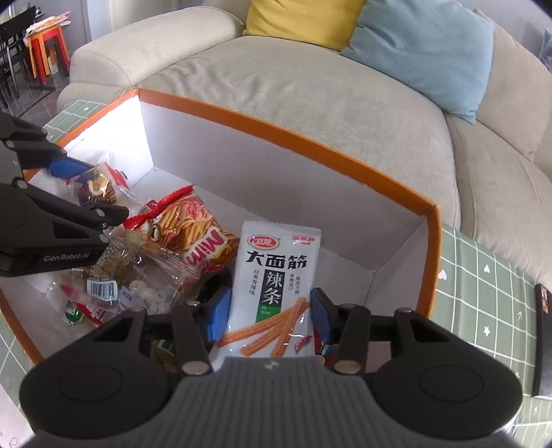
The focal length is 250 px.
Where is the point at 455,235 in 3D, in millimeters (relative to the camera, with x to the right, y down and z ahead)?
(260, 4, 300)

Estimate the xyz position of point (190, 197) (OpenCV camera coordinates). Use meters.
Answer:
(-0.074, -0.032, 0.225)

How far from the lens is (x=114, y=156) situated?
22.2 centimetres

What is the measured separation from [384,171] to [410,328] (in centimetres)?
33.0

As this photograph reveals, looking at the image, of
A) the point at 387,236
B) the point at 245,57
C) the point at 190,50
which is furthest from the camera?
the point at 190,50

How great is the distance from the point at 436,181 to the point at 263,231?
358 millimetres

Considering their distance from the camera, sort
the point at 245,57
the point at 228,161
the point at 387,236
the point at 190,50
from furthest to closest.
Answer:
the point at 190,50, the point at 245,57, the point at 228,161, the point at 387,236

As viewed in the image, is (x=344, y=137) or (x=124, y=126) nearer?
(x=124, y=126)

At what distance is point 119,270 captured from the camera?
0.167 meters

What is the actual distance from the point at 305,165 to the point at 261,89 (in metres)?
0.318

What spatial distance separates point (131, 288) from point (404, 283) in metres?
0.194

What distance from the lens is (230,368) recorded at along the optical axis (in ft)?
0.180

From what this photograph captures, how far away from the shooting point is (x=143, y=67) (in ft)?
1.557

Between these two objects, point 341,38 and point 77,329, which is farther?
point 341,38

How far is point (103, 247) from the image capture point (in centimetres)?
12.5

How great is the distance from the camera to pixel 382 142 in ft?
1.258

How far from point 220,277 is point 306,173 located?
10.2 cm

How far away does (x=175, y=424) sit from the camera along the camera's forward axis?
3.6cm

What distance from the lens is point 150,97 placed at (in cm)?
20.4

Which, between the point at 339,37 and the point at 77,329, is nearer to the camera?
the point at 77,329

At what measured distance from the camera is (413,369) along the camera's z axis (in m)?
0.050

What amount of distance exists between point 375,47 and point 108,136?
0.701m

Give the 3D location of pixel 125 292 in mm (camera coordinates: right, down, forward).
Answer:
(-106, 44, 163)
